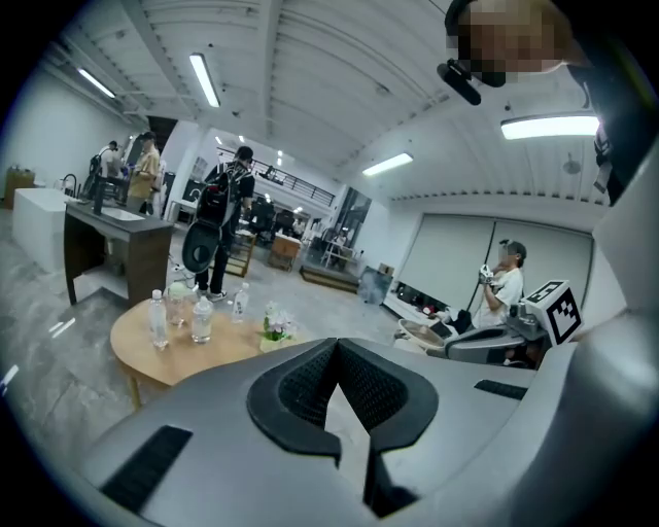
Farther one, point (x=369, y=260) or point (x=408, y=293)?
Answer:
point (x=369, y=260)
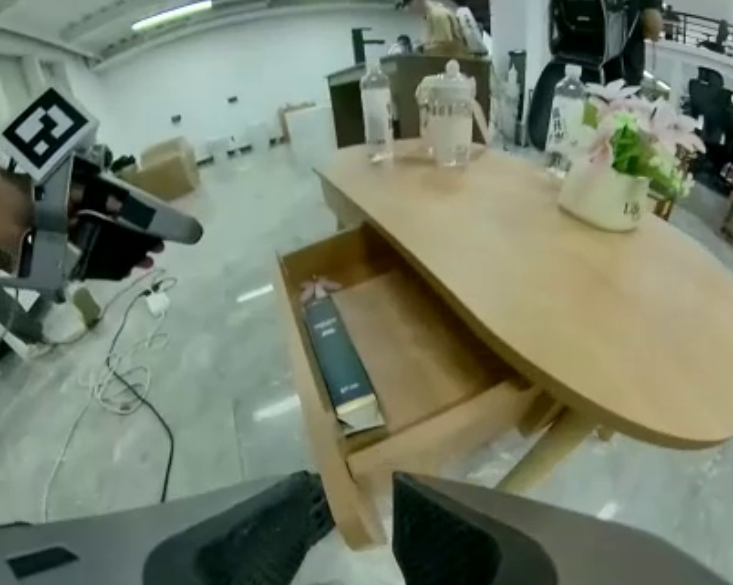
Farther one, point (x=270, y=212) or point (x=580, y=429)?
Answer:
point (x=270, y=212)
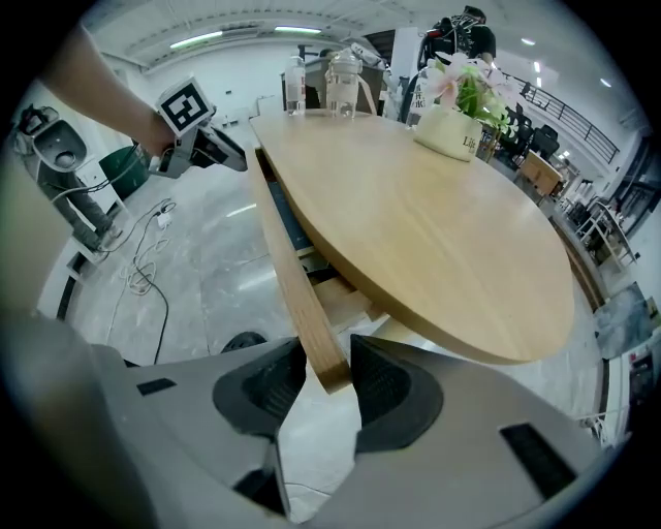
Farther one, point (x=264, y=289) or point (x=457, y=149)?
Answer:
point (x=264, y=289)
